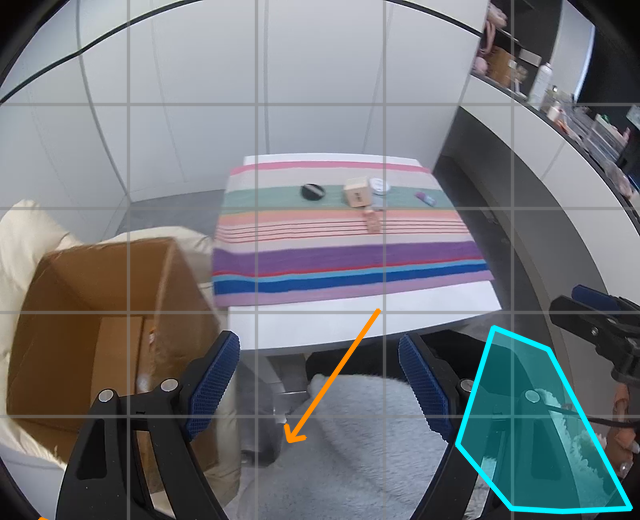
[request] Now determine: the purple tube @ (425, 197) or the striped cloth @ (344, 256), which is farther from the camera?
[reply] The purple tube
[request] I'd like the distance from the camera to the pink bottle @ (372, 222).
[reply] 50.2 cm
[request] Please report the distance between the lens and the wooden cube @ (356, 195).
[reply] 50.7 cm
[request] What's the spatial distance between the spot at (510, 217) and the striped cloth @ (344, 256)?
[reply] 143.8 cm
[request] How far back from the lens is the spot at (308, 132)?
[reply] 100.1 cm
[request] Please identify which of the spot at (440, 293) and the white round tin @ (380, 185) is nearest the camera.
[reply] The spot at (440, 293)
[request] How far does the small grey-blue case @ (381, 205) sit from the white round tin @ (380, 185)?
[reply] 7.5 cm
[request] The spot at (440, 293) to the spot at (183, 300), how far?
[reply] 43.1 cm
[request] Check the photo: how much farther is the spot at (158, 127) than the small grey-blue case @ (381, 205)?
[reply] 28.7 cm
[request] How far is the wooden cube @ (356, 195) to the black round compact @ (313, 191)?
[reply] 9.9 cm
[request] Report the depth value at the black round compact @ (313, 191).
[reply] 53.6 cm
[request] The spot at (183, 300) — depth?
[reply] 25.0 cm
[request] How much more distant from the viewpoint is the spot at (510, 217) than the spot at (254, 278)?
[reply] 78.6 cm
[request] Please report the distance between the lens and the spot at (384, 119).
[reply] 95.6 cm
